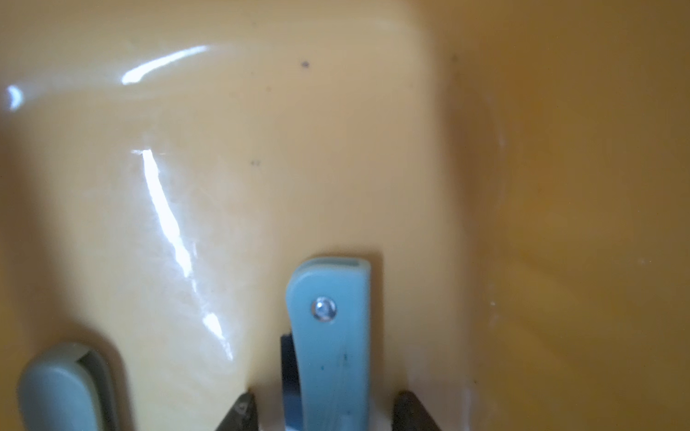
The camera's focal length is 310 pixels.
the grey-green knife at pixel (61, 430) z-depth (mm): 78
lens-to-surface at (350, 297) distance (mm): 76
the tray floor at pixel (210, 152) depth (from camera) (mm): 78
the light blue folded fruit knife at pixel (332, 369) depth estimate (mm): 79
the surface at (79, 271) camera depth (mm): 80
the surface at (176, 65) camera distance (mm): 74
